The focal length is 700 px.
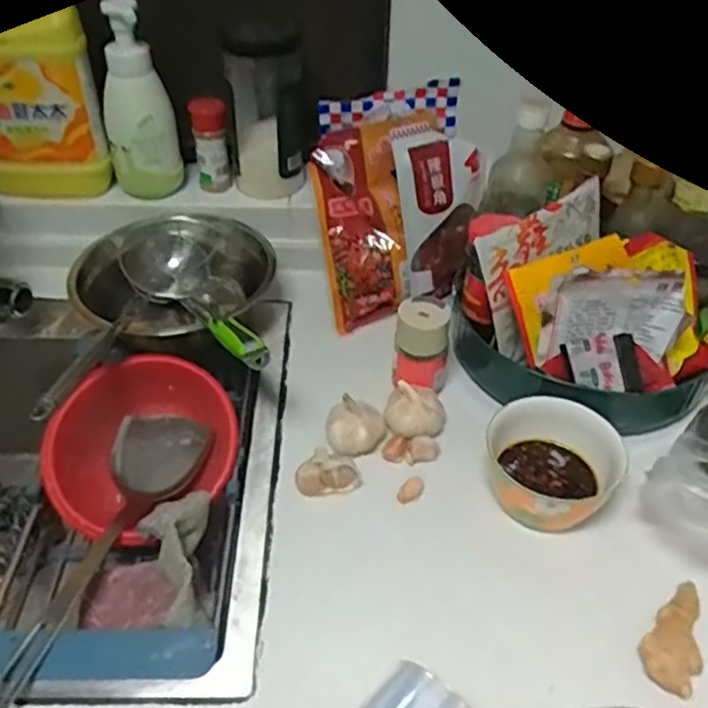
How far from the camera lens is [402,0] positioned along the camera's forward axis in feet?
2.159

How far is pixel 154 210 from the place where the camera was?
826 millimetres

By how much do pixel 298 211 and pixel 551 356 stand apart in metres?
0.357

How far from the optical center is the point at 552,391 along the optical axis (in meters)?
0.632

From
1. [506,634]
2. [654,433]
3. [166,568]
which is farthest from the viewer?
[654,433]

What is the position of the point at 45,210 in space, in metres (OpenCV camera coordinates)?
(-0.336, -0.156, 0.757)

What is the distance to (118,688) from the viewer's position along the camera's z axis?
0.486m

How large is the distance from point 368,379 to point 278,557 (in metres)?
0.239

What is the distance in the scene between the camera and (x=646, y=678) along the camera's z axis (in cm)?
49.0

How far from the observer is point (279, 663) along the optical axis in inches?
19.82

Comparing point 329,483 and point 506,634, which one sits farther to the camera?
point 329,483

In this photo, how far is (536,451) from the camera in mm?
627

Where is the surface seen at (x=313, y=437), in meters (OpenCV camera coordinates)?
(-0.040, 0.083, 0.696)

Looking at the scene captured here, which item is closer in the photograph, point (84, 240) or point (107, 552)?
point (107, 552)

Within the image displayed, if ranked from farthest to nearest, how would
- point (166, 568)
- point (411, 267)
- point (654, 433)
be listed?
point (411, 267) → point (654, 433) → point (166, 568)

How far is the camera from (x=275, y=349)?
2.459ft

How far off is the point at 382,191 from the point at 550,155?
0.565ft

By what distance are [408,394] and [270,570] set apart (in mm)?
202

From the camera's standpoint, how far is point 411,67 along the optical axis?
2.287 ft

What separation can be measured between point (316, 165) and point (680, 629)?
1.712 ft

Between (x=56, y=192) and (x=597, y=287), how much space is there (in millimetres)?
562

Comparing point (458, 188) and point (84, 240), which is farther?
point (84, 240)

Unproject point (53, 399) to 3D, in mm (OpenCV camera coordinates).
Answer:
(-244, 37, 565)
